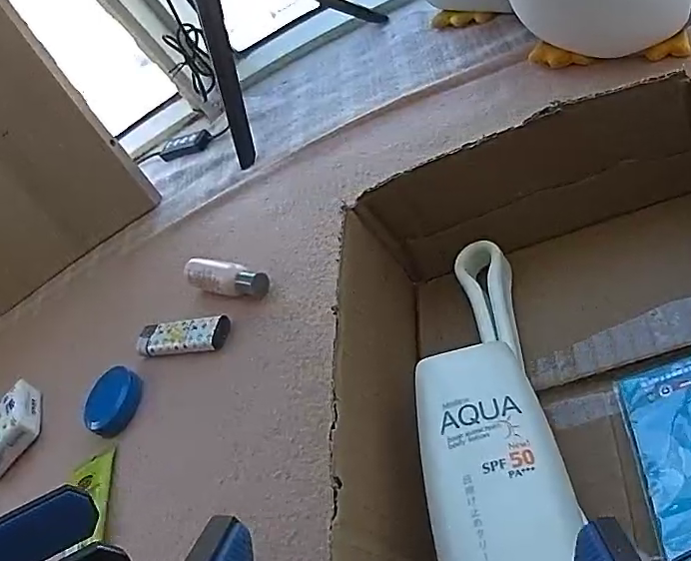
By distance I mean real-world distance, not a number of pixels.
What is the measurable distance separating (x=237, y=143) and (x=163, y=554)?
0.33 meters

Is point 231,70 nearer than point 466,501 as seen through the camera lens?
No

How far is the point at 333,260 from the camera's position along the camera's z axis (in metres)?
0.36

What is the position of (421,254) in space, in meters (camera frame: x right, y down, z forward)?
(0.036, -0.013, 0.295)

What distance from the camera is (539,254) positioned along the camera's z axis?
0.908ft

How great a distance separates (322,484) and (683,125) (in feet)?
0.75

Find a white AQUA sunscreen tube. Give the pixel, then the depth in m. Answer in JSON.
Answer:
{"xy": [498, 484], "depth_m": 0.179}

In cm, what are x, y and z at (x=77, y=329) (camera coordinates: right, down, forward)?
(-23.9, 3.7, 51.1)

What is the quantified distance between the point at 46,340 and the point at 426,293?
41.0 cm

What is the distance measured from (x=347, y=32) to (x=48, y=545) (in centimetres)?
53.2

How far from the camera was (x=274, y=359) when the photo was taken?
13.38 inches

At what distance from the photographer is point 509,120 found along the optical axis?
0.36 m

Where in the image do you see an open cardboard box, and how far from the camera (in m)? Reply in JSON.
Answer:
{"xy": [353, 474], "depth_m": 0.199}

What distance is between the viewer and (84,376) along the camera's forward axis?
45.6 centimetres

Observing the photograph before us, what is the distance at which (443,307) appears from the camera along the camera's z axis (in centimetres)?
28.8

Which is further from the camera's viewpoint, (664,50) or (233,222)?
(233,222)

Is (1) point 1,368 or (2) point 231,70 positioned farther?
(1) point 1,368

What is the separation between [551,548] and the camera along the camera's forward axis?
0.16 meters

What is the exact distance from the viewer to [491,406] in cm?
19.8
